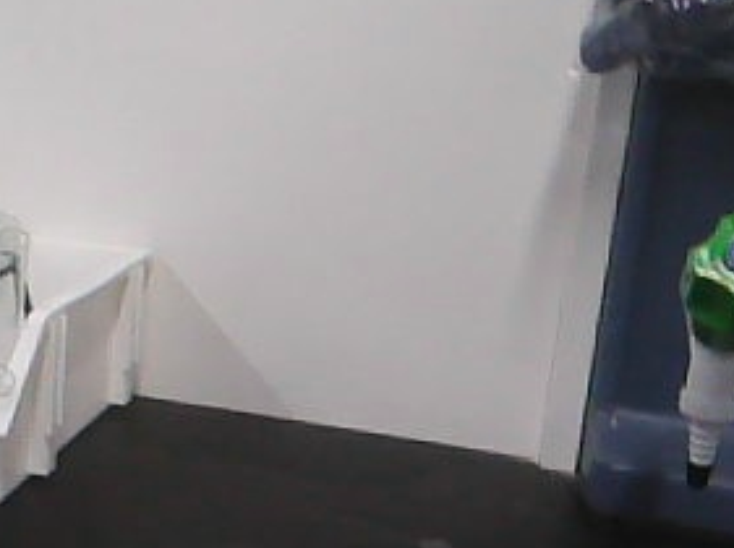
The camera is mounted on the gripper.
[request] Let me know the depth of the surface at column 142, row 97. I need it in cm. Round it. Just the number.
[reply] 89
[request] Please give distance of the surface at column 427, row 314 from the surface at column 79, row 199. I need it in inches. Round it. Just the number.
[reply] 10
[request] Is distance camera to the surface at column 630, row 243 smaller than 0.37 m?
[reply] Nope.
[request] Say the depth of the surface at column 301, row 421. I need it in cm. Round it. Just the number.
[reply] 92
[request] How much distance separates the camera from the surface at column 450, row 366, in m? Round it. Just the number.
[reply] 0.89
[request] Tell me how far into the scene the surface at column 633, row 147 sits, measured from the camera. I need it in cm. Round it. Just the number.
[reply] 81
